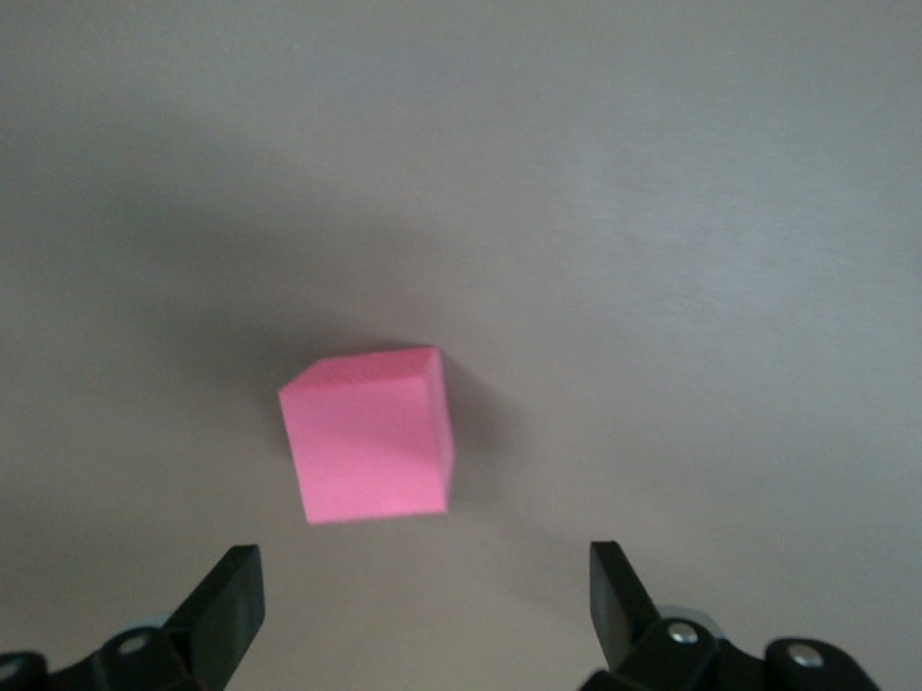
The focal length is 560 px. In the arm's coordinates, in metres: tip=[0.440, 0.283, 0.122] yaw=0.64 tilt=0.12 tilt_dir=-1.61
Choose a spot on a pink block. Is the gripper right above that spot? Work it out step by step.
Pink block: pixel (366, 416)
Going straight down, the gripper lands at: (450, 450)
Gap right in the image ≈ -0.031 m
Gap up in the image ≈ 0.020 m
Image right, in the arm's axes = (cos(yaw), sin(yaw)) = (cos(0.64), sin(0.64)) = (0.802, 0.597)
Image up, in the arm's axes = (-sin(yaw), cos(yaw)) = (-0.597, 0.802)
Move = gap right · image right + gap up · image up = -0.031 · (0.802, 0.597) + 0.020 · (-0.597, 0.802) = (-0.037, -0.002) m
Goal = tip + move = (0.440, 0.283) + (-0.037, -0.002) = (0.403, 0.281) m
Length of the move = √((-0.037)² + (-0.002)²) = 0.037 m
Lined up (within 0.02 m)? 0.037 ≥ 0.02, so no
